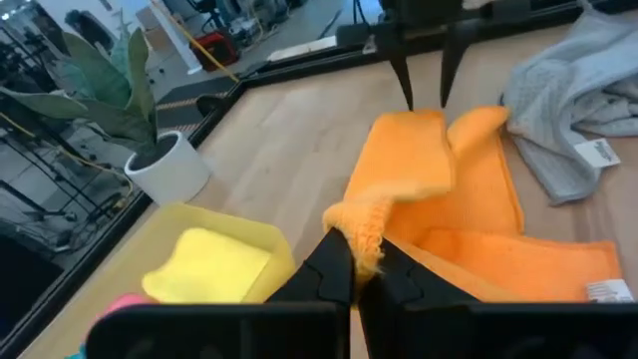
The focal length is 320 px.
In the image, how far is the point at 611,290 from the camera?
20.0 cm

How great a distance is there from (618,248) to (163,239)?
1.312 ft

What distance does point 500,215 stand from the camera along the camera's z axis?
25.8 cm

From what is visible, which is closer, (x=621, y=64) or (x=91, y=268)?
(x=621, y=64)

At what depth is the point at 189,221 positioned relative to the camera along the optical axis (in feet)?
1.139

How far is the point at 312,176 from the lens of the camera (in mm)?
406

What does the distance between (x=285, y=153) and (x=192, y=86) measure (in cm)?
397.5

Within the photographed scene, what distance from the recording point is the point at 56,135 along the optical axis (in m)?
2.883

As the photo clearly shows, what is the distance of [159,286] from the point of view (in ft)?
0.998

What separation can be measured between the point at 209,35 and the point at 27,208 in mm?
2648

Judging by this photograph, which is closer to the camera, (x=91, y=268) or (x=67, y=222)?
(x=91, y=268)

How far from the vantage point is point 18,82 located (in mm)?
2800

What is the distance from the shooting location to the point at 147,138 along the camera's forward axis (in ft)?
1.471

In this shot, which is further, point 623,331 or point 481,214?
point 481,214

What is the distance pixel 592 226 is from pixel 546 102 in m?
0.121

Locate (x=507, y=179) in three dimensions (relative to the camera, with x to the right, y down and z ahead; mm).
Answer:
(163, -3, 281)

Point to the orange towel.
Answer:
[454,203]

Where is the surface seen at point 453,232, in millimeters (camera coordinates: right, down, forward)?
(103, 39, 251)
